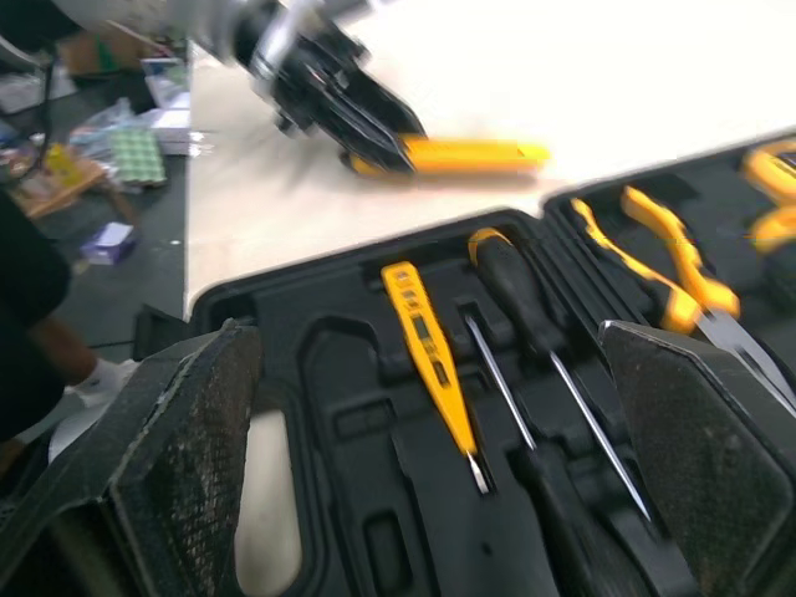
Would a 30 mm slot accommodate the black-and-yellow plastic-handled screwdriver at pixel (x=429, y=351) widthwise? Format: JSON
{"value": true}
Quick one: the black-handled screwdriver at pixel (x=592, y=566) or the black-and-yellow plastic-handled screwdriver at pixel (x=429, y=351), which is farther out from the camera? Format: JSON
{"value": "black-and-yellow plastic-handled screwdriver"}
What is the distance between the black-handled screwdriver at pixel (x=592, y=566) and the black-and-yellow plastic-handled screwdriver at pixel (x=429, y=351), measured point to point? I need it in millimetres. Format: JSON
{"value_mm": 105}
